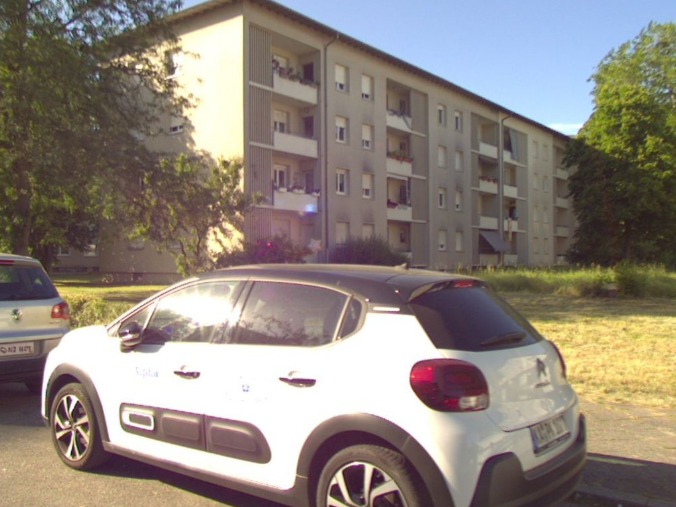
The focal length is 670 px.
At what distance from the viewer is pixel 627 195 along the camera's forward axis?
1618 inches

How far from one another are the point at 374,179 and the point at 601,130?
14.7 metres

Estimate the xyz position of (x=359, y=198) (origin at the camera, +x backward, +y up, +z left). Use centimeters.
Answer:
(-3782, 298, -111)

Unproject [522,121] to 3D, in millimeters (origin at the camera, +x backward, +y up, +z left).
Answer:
(-58539, 10691, -15102)

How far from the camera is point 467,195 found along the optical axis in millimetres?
49792

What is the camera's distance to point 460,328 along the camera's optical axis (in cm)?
337

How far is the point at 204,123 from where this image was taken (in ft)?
102

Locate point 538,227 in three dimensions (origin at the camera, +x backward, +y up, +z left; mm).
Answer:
(-62184, 2214, -17396)

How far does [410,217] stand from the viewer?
43021 millimetres

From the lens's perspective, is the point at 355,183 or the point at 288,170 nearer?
the point at 288,170

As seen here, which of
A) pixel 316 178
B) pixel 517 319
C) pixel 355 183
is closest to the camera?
pixel 517 319

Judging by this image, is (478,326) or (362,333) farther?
(362,333)

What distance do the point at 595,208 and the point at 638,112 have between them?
20.1 feet

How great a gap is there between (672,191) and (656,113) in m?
4.84

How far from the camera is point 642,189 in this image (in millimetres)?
40756

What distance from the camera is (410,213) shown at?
142 feet

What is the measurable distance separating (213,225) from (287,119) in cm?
973

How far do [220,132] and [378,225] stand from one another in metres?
12.4

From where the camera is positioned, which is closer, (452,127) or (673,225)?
(673,225)

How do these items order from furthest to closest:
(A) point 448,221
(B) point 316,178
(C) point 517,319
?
(A) point 448,221
(B) point 316,178
(C) point 517,319

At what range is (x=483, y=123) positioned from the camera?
2141 inches

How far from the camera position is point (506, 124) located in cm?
5642

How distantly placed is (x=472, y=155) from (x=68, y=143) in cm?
3697
